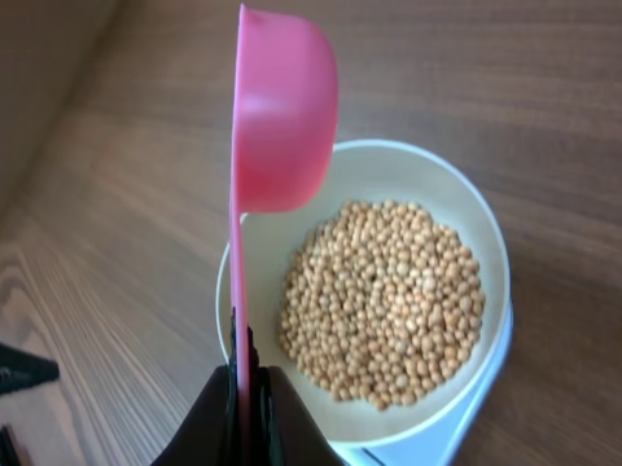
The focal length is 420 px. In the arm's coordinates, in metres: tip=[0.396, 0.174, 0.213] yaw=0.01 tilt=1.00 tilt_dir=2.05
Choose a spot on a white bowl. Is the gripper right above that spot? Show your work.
White bowl: pixel (380, 170)
Spot straight below the gripper: (426, 406)
Offset right in the image ≈ -0.004 m
Offset up in the image ≈ 0.134 m
Image right, in the arm's axes = (cos(yaw), sin(yaw)) = (cos(0.01), sin(0.01)) = (1.000, 0.010)
Image up, in the arm's axes = (-sin(yaw), cos(yaw)) = (-0.010, 1.000)
Move = offset right * image right + offset up * image up = -0.004 * (1.000, 0.010) + 0.134 * (-0.010, 1.000) = (-0.005, 0.134) m
Target = tip + move = (0.396, 0.174) + (-0.005, 0.134) = (0.391, 0.308) m
Distance to move = sqrt((-0.005)^2 + 0.134^2) = 0.134 m
Lined up (within 0.02 m)? 0.134 >= 0.02, so no
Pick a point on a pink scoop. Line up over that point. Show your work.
Pink scoop: pixel (285, 64)
Spot straight below the gripper: (426, 406)
Offset right in the image ≈ 0.019 m (measured in the arm's xy plane; from this camera angle, the point appears left of the landing spot)
Offset up in the image ≈ 0.075 m
Image right, in the arm's axes = (cos(yaw), sin(yaw)) = (cos(0.01), sin(0.01)) = (1.000, 0.010)
Image up, in the arm's axes = (-sin(yaw), cos(yaw)) = (-0.010, 1.000)
Move = offset right * image right + offset up * image up = 0.019 * (1.000, 0.010) + 0.075 * (-0.010, 1.000) = (0.018, 0.075) m
Target = tip + move = (0.396, 0.174) + (0.018, 0.075) = (0.414, 0.249) m
Distance to move = sqrt(0.018^2 + 0.075^2) = 0.077 m
Lined up already (within 0.02 m)? 0.077 >= 0.02, so no
